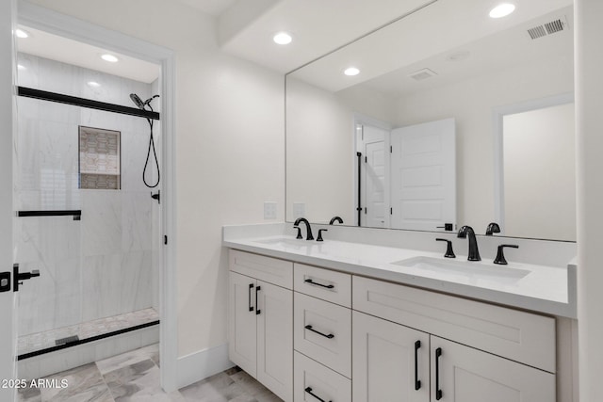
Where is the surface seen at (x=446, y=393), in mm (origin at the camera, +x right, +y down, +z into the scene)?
(473, 628, 1001)

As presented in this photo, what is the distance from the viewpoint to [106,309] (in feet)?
8.93

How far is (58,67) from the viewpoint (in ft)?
8.25

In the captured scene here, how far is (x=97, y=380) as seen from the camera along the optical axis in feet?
6.51

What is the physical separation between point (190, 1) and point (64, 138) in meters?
1.61

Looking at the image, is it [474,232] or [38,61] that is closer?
[474,232]

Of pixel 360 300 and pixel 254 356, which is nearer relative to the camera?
pixel 360 300

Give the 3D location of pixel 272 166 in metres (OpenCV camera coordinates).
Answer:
(-0.22, -0.27, 2.40)

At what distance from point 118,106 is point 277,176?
4.01ft

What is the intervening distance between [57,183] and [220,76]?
166cm

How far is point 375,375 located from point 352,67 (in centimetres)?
181

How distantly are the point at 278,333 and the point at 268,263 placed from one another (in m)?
0.38

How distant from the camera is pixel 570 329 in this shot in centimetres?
79

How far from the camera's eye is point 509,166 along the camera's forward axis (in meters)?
1.35

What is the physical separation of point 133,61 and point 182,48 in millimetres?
903

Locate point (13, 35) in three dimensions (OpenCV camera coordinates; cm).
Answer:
(-99, -57, 106)

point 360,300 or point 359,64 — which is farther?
point 359,64

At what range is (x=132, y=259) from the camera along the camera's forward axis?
2.89m

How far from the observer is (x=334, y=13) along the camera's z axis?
1.70 m

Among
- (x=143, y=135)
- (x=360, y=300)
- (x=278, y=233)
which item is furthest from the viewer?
(x=143, y=135)

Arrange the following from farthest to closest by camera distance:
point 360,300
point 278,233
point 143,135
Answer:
point 143,135 → point 278,233 → point 360,300

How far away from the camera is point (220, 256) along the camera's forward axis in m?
2.11

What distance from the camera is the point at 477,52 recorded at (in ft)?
4.94
